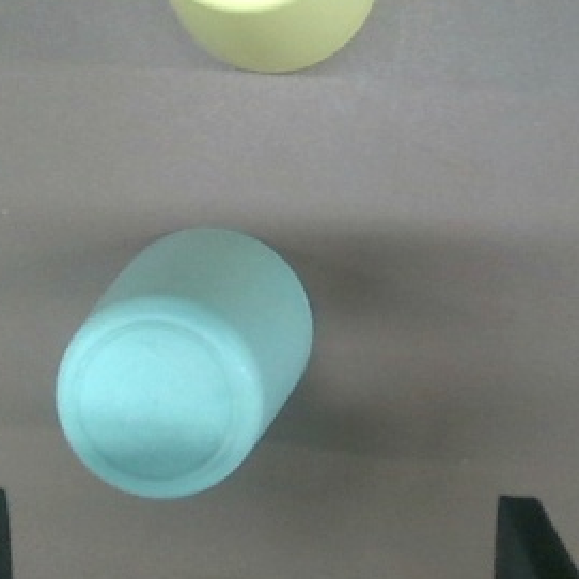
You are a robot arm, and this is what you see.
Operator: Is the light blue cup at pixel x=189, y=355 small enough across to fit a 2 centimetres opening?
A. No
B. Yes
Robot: A
